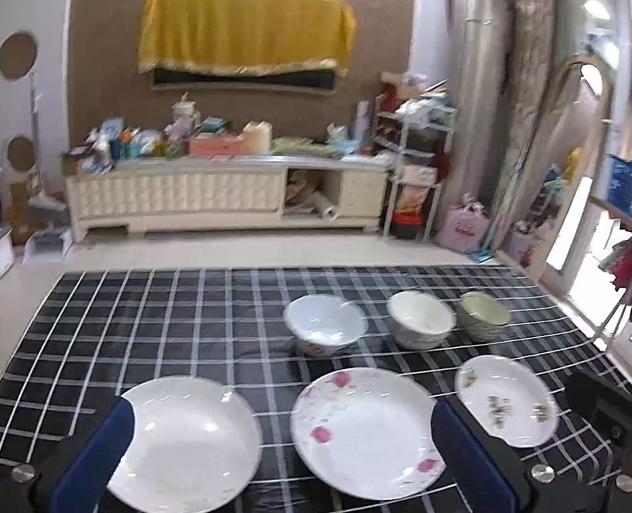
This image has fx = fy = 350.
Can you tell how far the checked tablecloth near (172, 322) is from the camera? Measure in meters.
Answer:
0.523 meters, roughly.
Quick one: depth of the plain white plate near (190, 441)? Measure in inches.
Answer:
13.1 inches.
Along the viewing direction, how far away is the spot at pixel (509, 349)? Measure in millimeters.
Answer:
Approximately 576 millimeters.
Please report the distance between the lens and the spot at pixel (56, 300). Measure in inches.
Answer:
That's 20.3 inches.
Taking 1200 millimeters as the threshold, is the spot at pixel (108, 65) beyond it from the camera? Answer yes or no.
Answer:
yes
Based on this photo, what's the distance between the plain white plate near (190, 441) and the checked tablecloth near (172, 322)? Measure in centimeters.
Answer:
23.5 centimeters or so.
